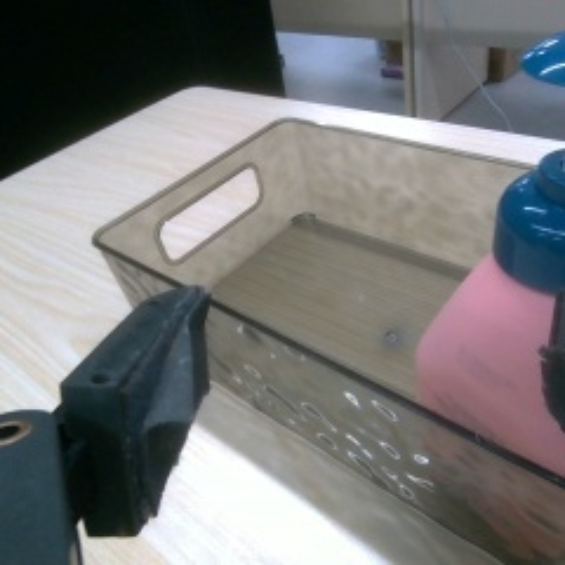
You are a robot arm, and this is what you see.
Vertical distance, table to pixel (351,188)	3.5 centimeters.
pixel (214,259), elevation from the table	1.9 centimeters.
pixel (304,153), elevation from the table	5.5 centimeters.
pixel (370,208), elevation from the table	2.4 centimeters.
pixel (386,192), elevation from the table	3.8 centimeters.
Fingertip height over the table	13.4 centimeters.
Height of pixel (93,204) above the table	0.0 centimeters.
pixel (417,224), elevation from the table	2.2 centimeters.
